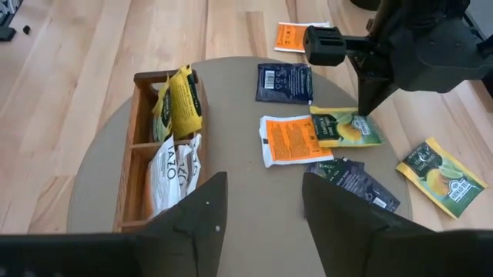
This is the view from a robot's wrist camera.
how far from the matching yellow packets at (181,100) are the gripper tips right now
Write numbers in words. eighteen centimetres
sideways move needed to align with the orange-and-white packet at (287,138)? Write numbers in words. four centimetres right
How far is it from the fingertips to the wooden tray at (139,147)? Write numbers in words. eighteen centimetres
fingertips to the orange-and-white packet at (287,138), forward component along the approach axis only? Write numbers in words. nineteen centimetres
